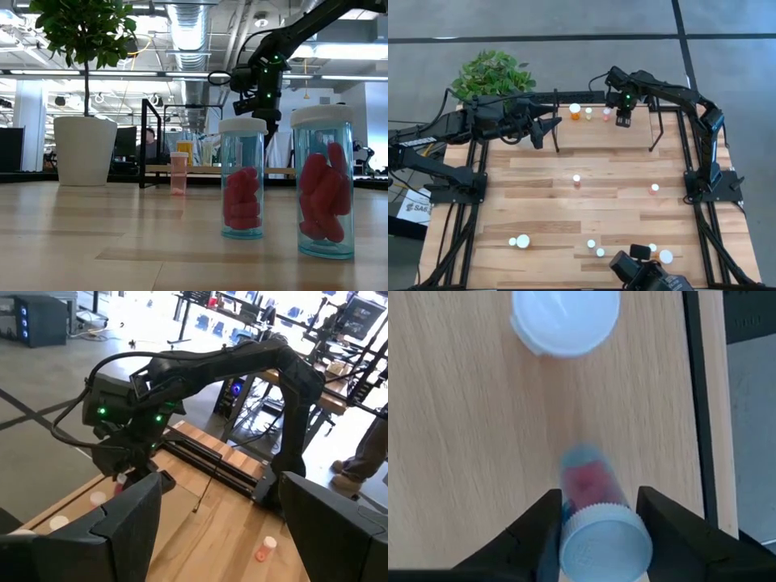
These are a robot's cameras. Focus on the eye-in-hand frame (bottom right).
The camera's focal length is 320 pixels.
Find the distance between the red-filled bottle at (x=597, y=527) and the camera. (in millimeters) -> 85 mm
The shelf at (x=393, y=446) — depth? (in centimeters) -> 13.4 cm
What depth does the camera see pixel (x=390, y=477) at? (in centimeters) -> 13.6 cm
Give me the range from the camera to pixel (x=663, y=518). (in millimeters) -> 83 mm
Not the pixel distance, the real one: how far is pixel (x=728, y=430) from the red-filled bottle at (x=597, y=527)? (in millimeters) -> 138 mm
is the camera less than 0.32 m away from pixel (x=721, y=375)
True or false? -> true
